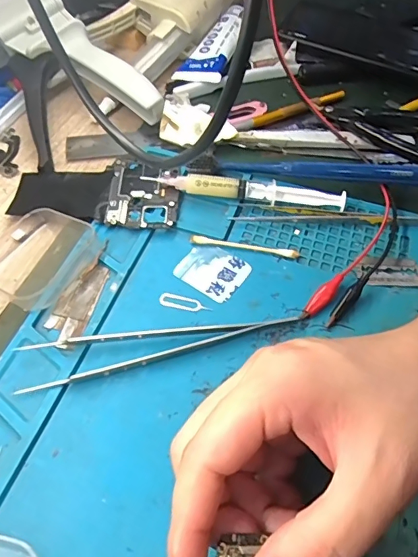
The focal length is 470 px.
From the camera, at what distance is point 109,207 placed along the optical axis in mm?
324

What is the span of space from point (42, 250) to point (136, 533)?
0.18 metres

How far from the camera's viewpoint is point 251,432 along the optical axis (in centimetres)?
17.3

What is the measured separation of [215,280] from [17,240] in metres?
0.14

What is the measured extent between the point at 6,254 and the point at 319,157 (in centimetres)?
23.9

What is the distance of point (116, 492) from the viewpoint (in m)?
0.23

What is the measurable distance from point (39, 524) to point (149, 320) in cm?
11.0

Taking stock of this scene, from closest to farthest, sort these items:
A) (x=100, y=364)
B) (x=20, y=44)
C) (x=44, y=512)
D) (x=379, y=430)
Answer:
1. (x=379, y=430)
2. (x=44, y=512)
3. (x=100, y=364)
4. (x=20, y=44)

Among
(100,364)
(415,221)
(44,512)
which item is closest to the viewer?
(44,512)

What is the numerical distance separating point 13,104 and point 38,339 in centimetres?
21.2

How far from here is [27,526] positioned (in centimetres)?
22.5

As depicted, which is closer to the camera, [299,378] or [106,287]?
[299,378]

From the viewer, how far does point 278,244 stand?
312 millimetres

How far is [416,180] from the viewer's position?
31.7 cm

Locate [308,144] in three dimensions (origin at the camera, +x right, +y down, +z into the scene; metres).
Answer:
(0.078, -0.106, 0.359)

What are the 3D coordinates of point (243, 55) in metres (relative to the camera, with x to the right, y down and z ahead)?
(0.011, -0.069, 0.140)

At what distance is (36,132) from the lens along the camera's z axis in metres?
0.35

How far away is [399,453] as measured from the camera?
16.2 cm

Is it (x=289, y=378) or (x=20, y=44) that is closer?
(x=289, y=378)

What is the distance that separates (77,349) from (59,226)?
9.5cm

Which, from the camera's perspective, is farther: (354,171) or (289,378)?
(354,171)

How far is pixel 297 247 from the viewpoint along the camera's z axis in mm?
312

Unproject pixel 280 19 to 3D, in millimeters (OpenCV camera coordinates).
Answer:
(90, -325, 562)
